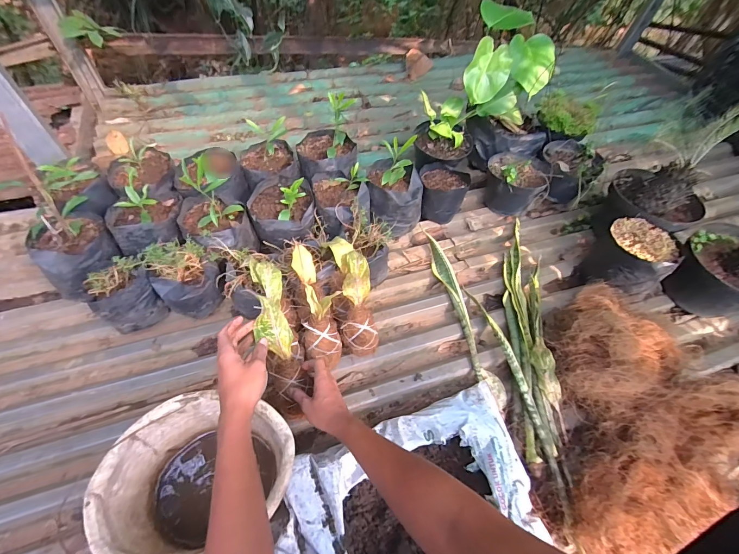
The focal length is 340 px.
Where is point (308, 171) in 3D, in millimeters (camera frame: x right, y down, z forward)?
(-151, -264, 858)

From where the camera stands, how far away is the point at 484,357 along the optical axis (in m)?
0.759

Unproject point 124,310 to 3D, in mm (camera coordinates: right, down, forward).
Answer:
(-483, 67, 676)

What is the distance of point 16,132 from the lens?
0.780m

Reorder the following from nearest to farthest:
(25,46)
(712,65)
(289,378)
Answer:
(289,378), (25,46), (712,65)

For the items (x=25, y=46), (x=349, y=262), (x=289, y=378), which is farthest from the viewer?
(x=25, y=46)

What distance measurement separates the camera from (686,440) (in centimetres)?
61.1

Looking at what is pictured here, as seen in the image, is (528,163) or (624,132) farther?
(624,132)

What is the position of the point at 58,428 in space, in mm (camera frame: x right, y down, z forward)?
(-578, 282, 639)

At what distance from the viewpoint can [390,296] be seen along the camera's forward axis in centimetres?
85.4

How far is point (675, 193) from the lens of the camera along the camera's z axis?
0.795 metres

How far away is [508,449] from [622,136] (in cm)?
108.7

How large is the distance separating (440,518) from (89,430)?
2.196ft

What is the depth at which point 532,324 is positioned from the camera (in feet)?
2.510

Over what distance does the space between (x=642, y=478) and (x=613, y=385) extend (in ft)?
0.478

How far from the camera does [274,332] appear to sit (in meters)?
0.594

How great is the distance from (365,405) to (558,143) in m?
0.921

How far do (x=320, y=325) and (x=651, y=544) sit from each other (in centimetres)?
65.1

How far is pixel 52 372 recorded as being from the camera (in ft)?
2.278

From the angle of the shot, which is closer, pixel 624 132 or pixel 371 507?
pixel 371 507

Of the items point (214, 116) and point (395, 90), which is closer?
point (214, 116)

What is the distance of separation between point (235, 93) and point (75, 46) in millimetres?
491

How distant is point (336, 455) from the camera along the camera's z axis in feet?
1.894
